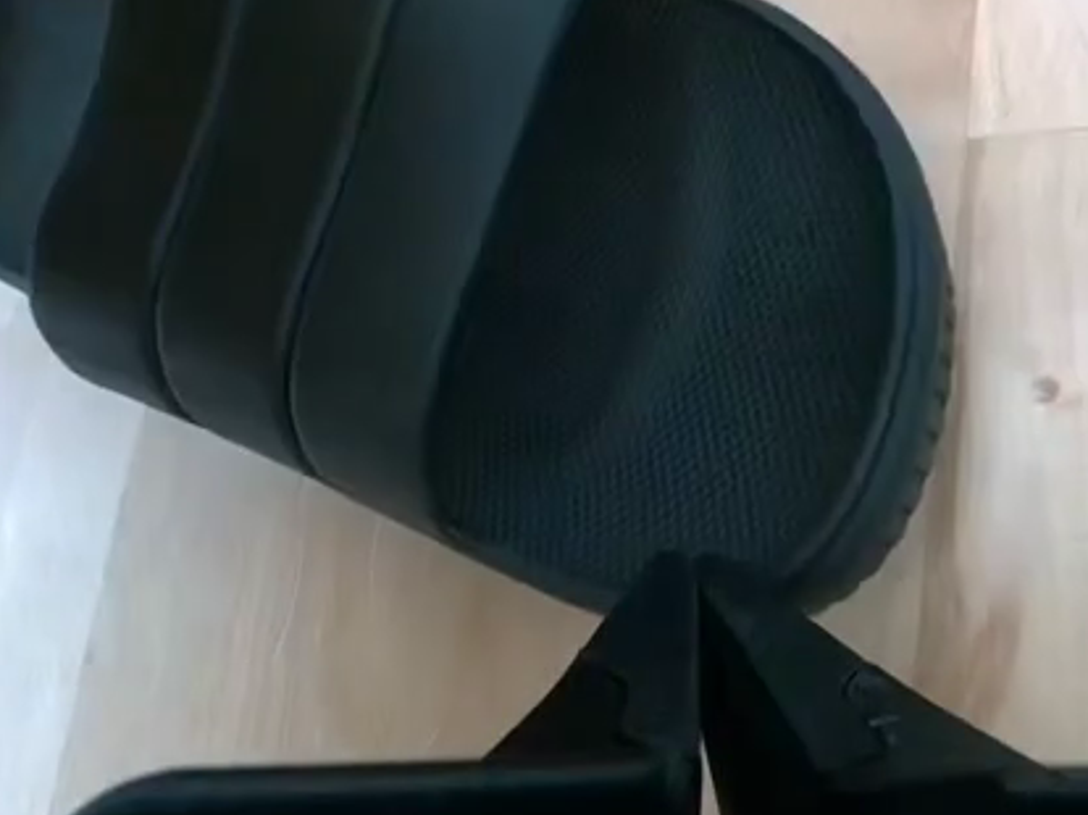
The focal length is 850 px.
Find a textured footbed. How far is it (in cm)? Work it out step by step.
Position in the image: (655, 406)
Opposite edges: (591, 584), (787, 40)
Span in the image = sqrt((787 - 591)^2 + (584 - 40)^2) = 578 px
Physical span ≈ 9.0 cm
Depth = focal length * physical span / span in the image = 850 * 9.0 / 578 = 13.2 cm
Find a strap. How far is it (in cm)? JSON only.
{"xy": [487, 3], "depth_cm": 12.5}
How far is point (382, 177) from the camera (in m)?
0.127
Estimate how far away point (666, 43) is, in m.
0.139
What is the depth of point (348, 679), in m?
0.174
